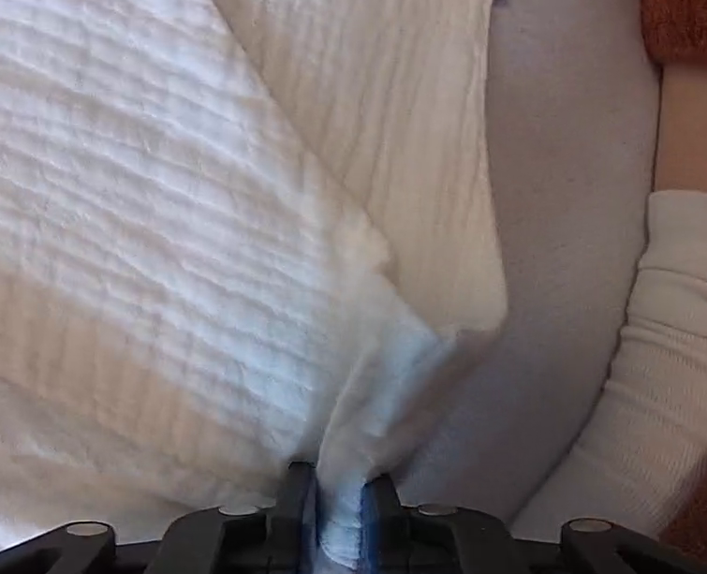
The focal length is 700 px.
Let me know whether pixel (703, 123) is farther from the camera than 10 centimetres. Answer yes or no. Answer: yes
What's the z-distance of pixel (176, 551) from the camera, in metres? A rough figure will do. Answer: Roughly 0.09 metres.
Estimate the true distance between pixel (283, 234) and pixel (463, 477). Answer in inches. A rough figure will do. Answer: Around 3 inches, point to point.
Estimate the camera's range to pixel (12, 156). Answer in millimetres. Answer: That's 141 millimetres.
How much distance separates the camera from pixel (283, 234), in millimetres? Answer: The depth is 151 millimetres.
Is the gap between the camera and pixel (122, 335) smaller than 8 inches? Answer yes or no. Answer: yes
